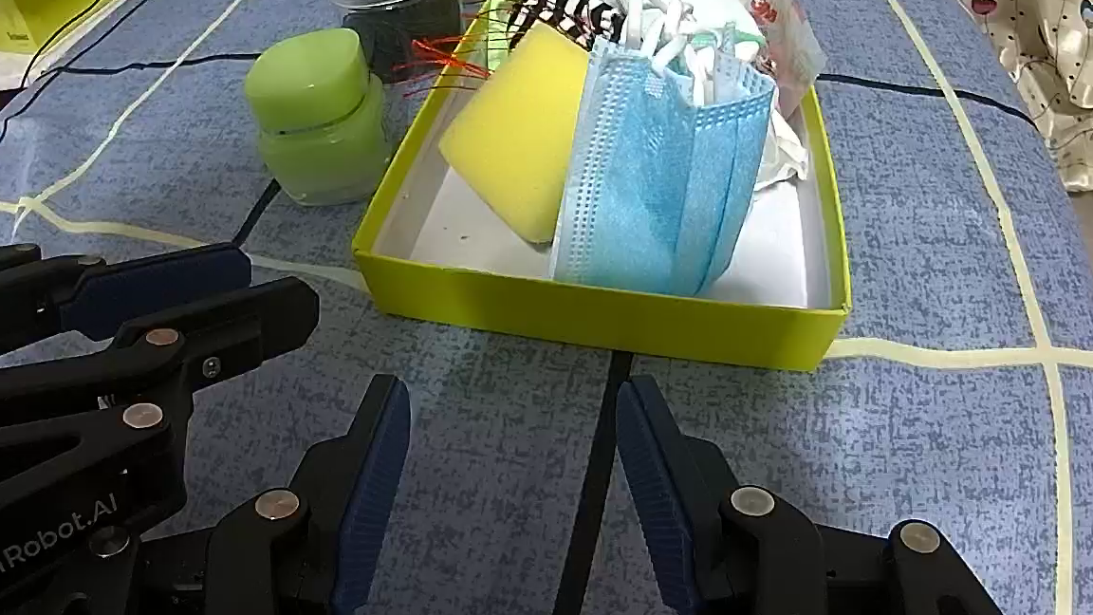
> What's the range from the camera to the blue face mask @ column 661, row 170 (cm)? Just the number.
14.1
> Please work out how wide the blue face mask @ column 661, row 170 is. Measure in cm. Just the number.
4.9
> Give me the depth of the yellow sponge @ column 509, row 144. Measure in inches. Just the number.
7.3
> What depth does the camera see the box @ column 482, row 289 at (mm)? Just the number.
172
